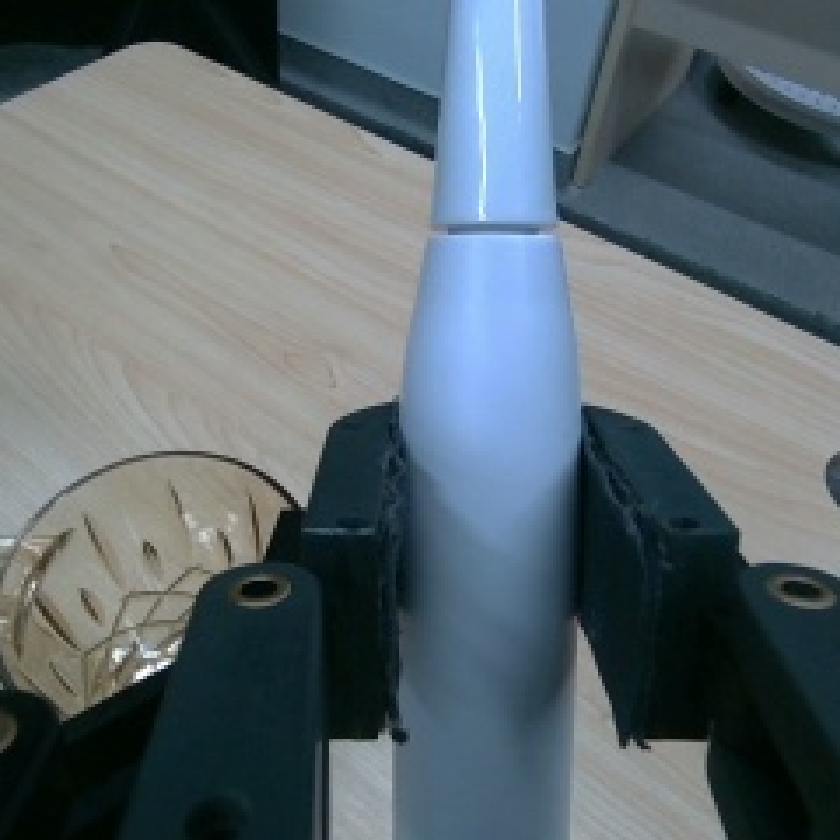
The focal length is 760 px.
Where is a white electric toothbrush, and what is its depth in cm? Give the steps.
Location: (488, 456)
Edge pixels: (400, 418), (578, 422)
Span in the image = sqrt((578 - 400)^2 + (422 - 418)^2) = 178 px
Physical span: about 2.2 cm
Distance = focal length * physical span / span in the image = 760 * 2.2 / 178 = 9.4 cm
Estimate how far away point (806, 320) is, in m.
1.304
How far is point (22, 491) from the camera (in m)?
0.303
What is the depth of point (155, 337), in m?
0.360
